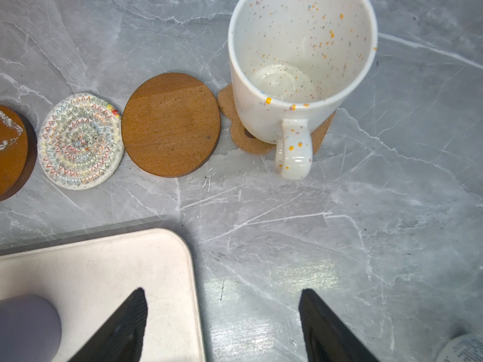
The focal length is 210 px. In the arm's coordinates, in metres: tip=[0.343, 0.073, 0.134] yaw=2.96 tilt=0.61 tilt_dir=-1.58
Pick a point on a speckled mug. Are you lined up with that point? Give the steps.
Speckled mug: pixel (303, 45)
Where the gripper would land if it went straight down: (238, 249)
Gap right in the picture ~ 0.062 m
Gap up in the picture ~ 0.173 m
Picture right, in the arm's axes = (cos(yaw), sin(yaw)) = (cos(2.96), sin(2.96)) = (-0.984, 0.181)
Picture up, in the arm's axes = (-sin(yaw), cos(yaw)) = (-0.181, -0.984)
Move = gap right * picture right + gap up * picture up = 0.062 * (-0.984, 0.181) + 0.173 * (-0.181, -0.984) = (-0.092, -0.159) m
Goal = tip + move = (0.343, 0.073) + (-0.092, -0.159) = (0.251, -0.086) m
Distance to move = sqrt((-0.092)**2 + (-0.159)**2) = 0.184 m
Lined up (within 0.02 m)? 0.184 >= 0.02, so no
